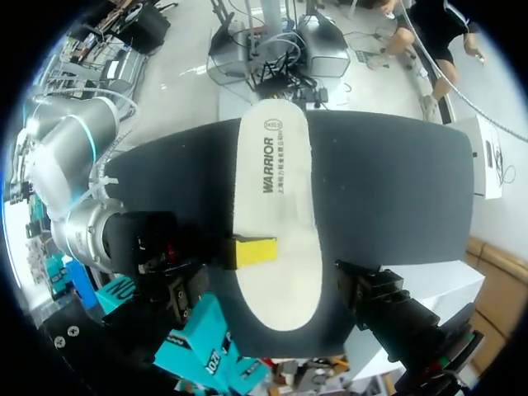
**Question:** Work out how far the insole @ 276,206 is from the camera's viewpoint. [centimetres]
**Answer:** 15.4cm

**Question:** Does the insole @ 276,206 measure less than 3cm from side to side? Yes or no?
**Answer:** No

